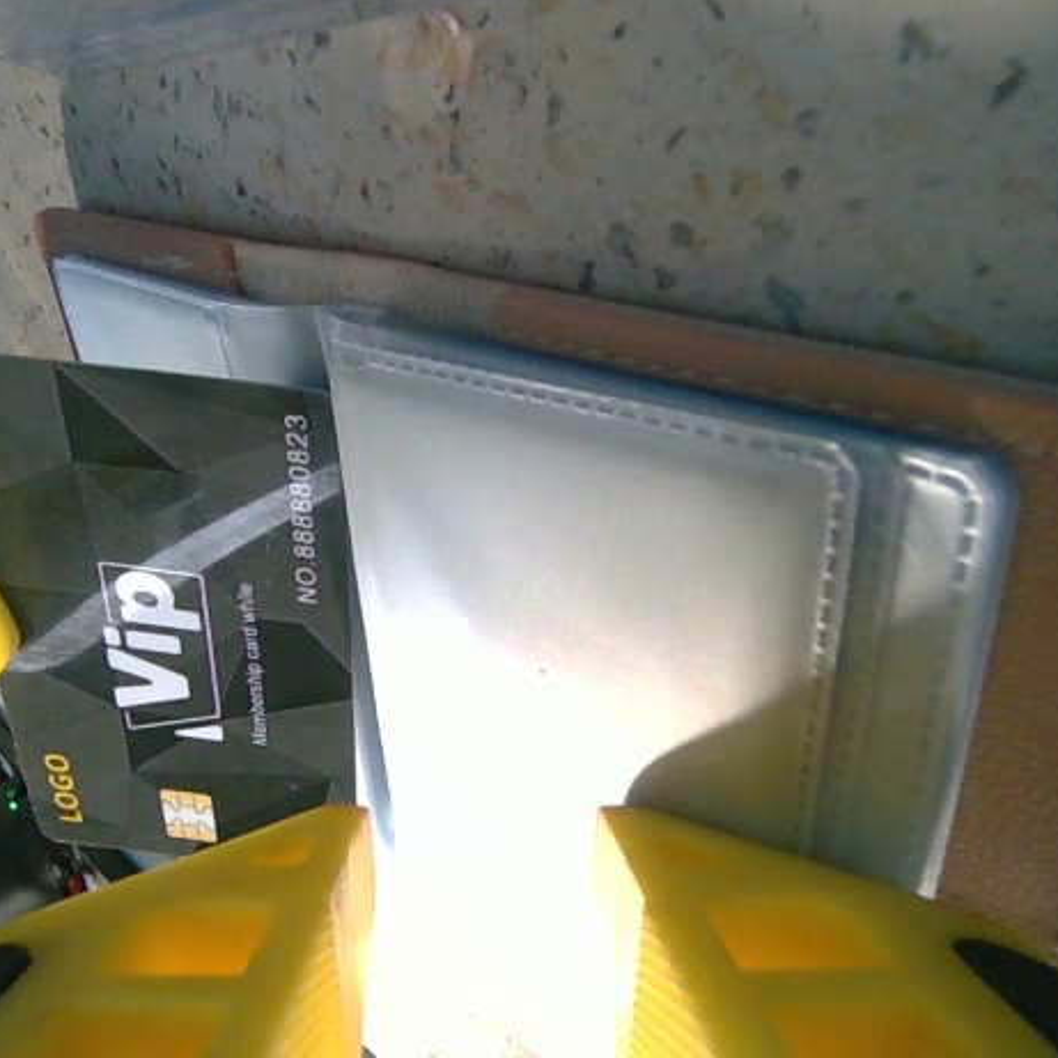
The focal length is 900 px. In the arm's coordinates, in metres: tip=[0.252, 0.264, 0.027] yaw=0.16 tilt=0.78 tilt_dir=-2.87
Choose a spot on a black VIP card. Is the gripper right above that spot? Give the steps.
Black VIP card: at (173, 623)
Spot straight below the gripper: (544, 799)
Error right in the image ~ -0.054 m
Error up in the image ~ 0.004 m
Image right, in the arm's axes = (cos(yaw), sin(yaw)) = (cos(0.16), sin(0.16)) = (0.987, 0.159)
Image up, in the arm's axes = (-sin(yaw), cos(yaw)) = (-0.159, 0.987)
Move = error right * image right + error up * image up = -0.054 * (0.987, 0.159) + 0.004 * (-0.159, 0.987) = (-0.054, -0.005) m
New position = tip + move = (0.252, 0.264) + (-0.054, -0.005) = (0.198, 0.259) m
Length of the move = sqrt((-0.054)**2 + (-0.005)**2) = 0.054 m
Lined up (within 0.02 m)? 0.054 >= 0.02, so no
